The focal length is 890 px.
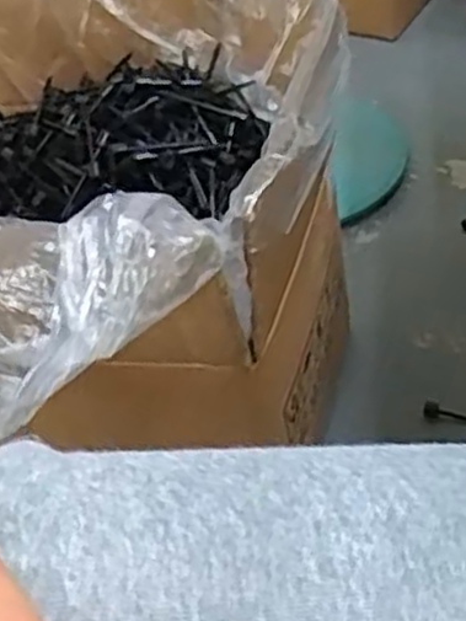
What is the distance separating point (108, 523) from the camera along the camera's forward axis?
303mm

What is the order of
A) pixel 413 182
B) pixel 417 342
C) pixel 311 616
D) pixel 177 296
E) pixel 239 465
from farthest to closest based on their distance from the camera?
pixel 413 182
pixel 417 342
pixel 177 296
pixel 239 465
pixel 311 616

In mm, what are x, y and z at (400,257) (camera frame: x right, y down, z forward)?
(225, -71, 1187)

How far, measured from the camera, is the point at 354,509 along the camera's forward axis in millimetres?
323

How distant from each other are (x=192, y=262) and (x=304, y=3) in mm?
321

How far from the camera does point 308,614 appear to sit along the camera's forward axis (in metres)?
0.296

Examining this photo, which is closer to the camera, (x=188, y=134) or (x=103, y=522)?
(x=103, y=522)

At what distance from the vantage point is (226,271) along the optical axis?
633 millimetres

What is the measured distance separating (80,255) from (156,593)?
33.0 centimetres

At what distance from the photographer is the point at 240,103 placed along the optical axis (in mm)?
846

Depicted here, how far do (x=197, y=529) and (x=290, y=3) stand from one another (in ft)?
1.947

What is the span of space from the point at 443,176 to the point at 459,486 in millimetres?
974

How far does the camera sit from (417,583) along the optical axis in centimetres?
31.1

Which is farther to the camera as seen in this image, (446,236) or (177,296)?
(446,236)

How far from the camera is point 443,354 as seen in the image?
1091 mm

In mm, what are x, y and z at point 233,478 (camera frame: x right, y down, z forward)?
(0, 60, 330)

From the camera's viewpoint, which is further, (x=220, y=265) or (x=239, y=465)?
(x=220, y=265)

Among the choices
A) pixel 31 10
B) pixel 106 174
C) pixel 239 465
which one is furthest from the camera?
pixel 31 10

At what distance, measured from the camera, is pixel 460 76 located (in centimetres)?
134.4

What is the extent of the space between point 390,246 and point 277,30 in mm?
468

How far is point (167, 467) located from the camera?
0.333 metres

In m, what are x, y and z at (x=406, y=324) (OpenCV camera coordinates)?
(0.219, 0.017, 1.121)

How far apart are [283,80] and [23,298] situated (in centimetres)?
35.7
